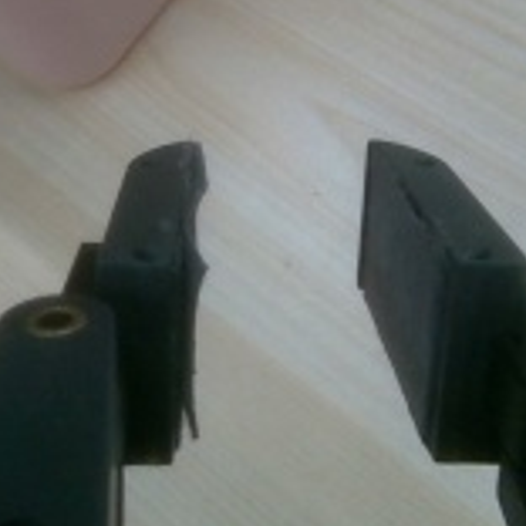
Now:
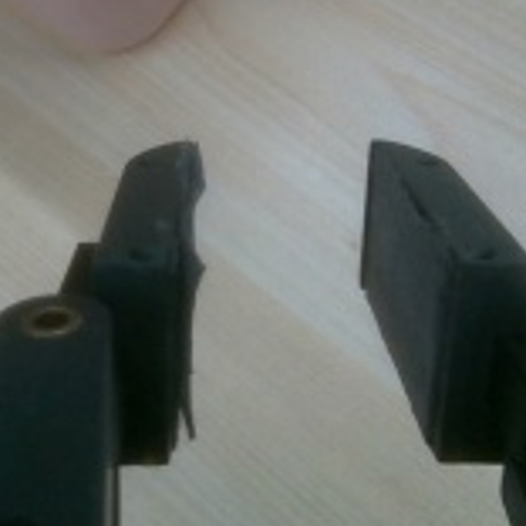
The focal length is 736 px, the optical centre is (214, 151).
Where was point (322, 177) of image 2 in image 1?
[260, 201]
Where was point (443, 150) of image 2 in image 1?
hidden
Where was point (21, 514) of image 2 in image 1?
on the gripper
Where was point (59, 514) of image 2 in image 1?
on the gripper
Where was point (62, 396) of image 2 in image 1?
on the gripper
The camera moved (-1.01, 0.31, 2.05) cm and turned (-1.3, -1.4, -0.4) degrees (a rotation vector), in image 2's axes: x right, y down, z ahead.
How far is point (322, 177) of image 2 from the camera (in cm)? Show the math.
Same point in image 1: (260, 201)
Lens distortion: small
Corrected for the turn = (260, 201) rotated by (1.3, 1.4, 0.4) degrees = (278, 185)
Disparity in x = 278 - 322 = -44 px
Pixels from centre = 278 - 214 = 64 px
Depth = (focal length * move right - pixels from centre * move ahead) / disparity = (736 * (-1.01) - 64 * 2.05) / (-44) = (-743.36 - 131.2) / (-44) = -874.56 / (-44) = 19.9 cm
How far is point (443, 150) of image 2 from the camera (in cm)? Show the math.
Same point in image 1: hidden, so can't triangulate
Depth: about 19.5 cm
